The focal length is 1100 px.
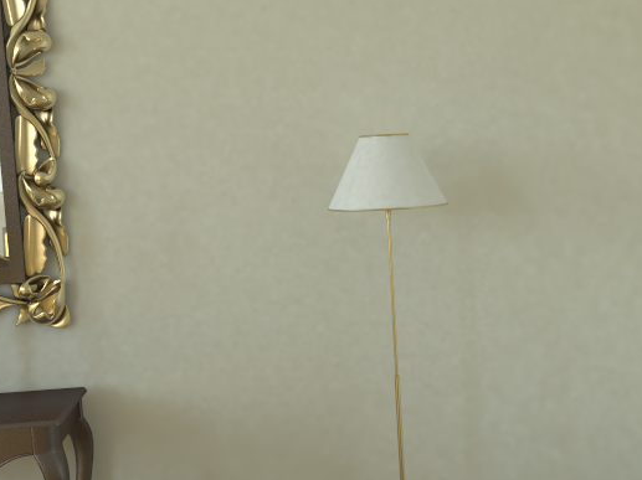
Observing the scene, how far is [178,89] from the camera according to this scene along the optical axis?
147 inches

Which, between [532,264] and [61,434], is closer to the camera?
[61,434]

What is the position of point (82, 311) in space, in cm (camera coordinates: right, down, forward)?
(-79, 24, 377)

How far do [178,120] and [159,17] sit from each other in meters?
0.34

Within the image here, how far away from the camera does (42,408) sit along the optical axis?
342cm

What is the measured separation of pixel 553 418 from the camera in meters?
3.87

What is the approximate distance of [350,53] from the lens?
375 cm

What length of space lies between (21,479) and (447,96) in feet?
6.38

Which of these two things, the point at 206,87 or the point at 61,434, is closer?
the point at 61,434

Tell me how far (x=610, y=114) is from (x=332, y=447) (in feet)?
4.98

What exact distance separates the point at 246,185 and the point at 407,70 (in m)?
0.67

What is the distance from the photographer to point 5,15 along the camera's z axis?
365 cm

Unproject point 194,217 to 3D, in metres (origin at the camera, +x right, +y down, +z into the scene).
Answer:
(-0.42, -0.07, 3.76)

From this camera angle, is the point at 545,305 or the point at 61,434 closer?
the point at 61,434

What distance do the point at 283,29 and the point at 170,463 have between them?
153 cm

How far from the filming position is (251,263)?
12.4 ft

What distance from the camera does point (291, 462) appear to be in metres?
3.84

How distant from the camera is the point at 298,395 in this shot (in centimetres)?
382

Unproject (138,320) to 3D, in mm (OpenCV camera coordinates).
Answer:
(-613, 274, 3779)

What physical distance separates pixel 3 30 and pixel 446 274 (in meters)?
1.66

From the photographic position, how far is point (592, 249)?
3.83 m
